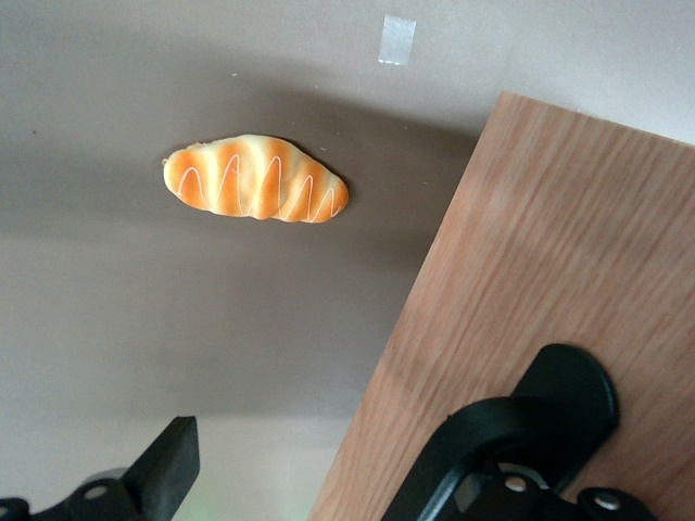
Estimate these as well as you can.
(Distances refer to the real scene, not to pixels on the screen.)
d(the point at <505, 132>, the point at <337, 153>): 19.0 centimetres.
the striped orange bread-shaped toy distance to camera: 29.4 centimetres.
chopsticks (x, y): No chopsticks in this image.
